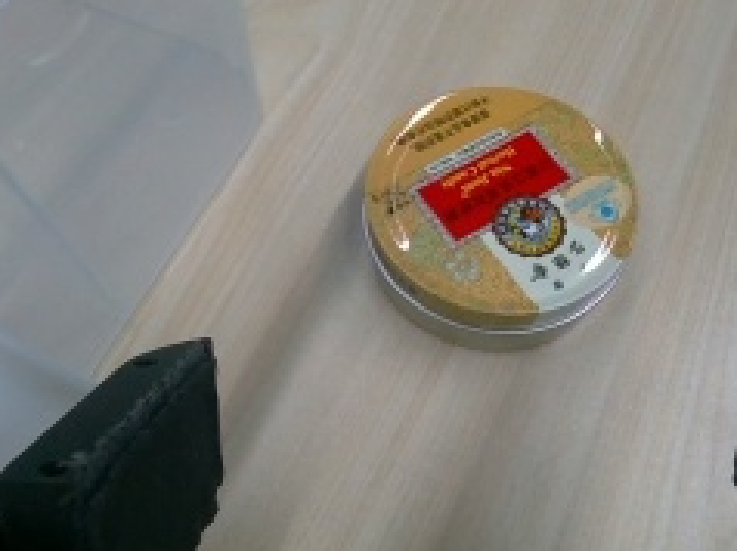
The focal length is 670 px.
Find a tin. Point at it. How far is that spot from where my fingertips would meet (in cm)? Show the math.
Where the fingertips would meet: pixel (478, 379), depth ≈ 11.4 cm
Tin: pixel (503, 208), depth ≈ 16.9 cm
Forward = object depth - fingertip depth = 16.9 - 11.4 = 5.5 cm
Right of the fingertips ≈ 1.1 cm
Down from the fingertips ≈ -3.9 cm
Total distance = √(forward² + right² + down²) = √(5.5² + 1.1² + (-3.9)²) = 6.8 cm
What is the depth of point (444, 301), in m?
0.159
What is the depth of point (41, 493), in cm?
6.2
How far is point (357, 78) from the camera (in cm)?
21.5
